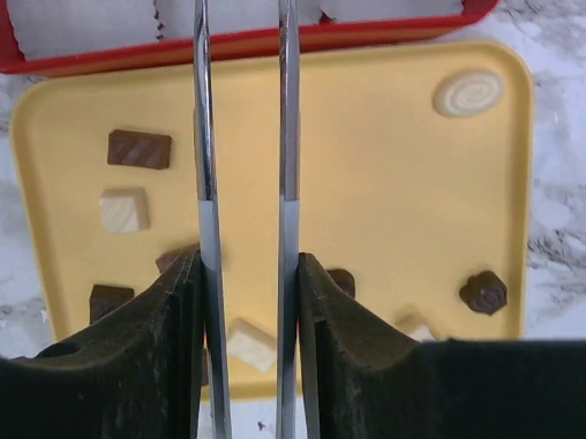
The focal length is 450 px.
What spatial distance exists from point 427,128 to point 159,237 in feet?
0.593

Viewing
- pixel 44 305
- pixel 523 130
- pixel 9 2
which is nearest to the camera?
pixel 9 2

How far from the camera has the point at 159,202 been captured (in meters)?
0.282

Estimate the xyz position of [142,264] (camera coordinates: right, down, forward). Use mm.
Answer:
(-99, 29, 293)

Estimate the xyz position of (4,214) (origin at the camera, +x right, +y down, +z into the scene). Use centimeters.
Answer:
(-18.9, -0.3, 28.3)

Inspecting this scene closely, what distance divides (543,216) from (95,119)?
0.289 metres

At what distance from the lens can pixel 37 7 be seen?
24.5 centimetres

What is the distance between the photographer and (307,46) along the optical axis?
245 millimetres

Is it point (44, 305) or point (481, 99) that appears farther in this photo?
point (44, 305)

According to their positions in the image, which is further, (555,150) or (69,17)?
(555,150)

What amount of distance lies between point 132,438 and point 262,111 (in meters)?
0.222

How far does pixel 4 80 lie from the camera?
0.261 meters

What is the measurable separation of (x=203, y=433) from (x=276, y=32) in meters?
0.281

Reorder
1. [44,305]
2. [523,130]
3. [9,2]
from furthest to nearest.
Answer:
[44,305]
[523,130]
[9,2]

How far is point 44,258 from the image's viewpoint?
0.283 m

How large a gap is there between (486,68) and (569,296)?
0.165 metres

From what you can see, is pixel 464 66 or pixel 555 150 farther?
pixel 555 150

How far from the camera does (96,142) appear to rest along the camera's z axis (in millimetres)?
270

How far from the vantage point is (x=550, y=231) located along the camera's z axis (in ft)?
0.983

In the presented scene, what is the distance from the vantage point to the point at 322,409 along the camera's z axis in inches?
3.39

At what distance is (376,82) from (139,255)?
18.4cm

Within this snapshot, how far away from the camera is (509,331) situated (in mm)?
310

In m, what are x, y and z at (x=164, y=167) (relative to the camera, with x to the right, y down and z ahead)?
(-0.077, -0.031, 0.267)
